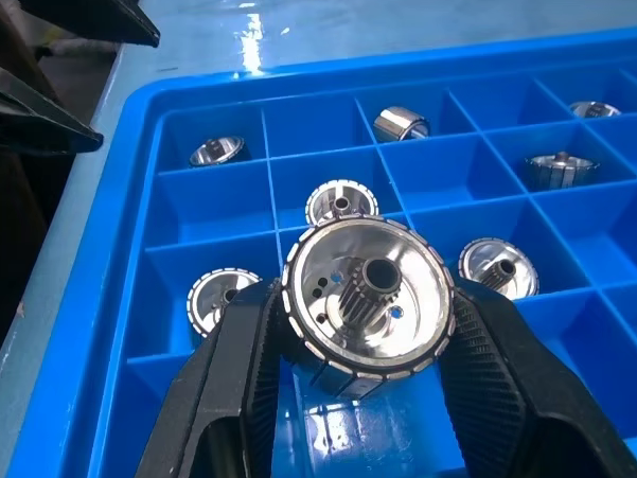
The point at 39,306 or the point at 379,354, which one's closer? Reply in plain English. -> Checking the point at 379,354 against the point at 39,306, the one with less depth is the point at 379,354.
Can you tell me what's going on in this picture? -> A black two-fingered gripper is holding a shiny, round metal part with a hollow post in its middle. Below it is a blue tray divided into compartments, some with similar metal parts and some empty. The tray rests on a bluish, glossy surface.
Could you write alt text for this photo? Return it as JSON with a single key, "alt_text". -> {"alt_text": "A black gripper holds a shiny round metal part above a blue divided tray with similar parts in some of its compartments."}
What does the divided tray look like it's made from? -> It looks like it's made of plastic.
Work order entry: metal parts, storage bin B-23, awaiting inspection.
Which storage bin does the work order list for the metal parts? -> Bin B-23
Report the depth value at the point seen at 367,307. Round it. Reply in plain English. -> The point seen at 367,307 sits 8cm from the camera.
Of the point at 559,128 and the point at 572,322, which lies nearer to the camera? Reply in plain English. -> Looking at the point at 559,128 and the point at 572,322, the camera sits closer to the point at 572,322.
